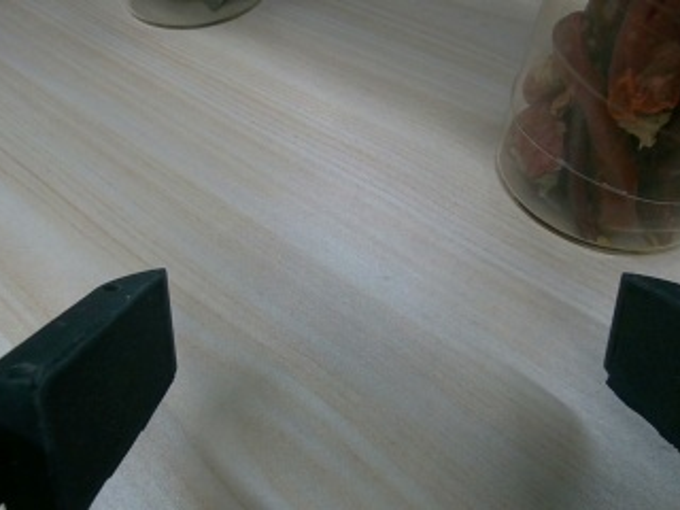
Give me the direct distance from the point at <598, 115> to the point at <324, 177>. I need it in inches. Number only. 3.0
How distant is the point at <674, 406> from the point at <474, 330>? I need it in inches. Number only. 1.9
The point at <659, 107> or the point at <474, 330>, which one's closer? point at <659, 107>
